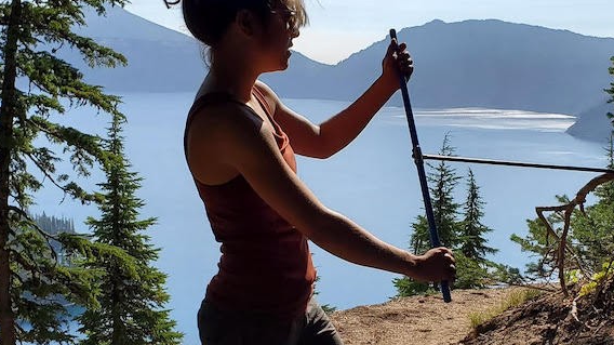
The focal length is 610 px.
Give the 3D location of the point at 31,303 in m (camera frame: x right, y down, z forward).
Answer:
(-5.34, 2.53, 11.68)

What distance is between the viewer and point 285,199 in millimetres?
1601

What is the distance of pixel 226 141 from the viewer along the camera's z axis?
164cm

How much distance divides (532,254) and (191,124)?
6.60m

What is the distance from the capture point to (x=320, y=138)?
2405 millimetres

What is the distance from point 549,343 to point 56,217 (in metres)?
55.2

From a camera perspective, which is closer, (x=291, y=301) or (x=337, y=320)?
(x=291, y=301)

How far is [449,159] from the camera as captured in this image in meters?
1.97

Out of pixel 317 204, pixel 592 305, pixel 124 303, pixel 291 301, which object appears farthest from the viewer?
pixel 124 303

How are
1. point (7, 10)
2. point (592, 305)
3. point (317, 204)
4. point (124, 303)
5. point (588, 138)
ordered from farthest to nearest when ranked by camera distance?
1. point (588, 138)
2. point (124, 303)
3. point (7, 10)
4. point (592, 305)
5. point (317, 204)

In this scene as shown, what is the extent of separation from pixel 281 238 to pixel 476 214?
18.9m

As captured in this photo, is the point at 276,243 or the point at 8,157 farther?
the point at 8,157

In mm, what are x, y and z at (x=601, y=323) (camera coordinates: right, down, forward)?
(1459, 746, 3185)

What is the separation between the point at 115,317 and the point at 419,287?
8.43m

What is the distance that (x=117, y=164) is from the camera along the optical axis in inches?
434

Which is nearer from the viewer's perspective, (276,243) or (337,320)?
(276,243)

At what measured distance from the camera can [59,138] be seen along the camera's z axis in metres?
10.8

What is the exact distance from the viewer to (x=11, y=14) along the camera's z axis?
1007 cm

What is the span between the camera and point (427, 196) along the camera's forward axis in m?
2.18

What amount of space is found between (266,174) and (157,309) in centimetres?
1660

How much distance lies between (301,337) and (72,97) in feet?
31.9

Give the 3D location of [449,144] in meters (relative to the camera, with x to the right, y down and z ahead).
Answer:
(4.58, -0.93, 19.99)

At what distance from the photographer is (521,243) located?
8511 mm
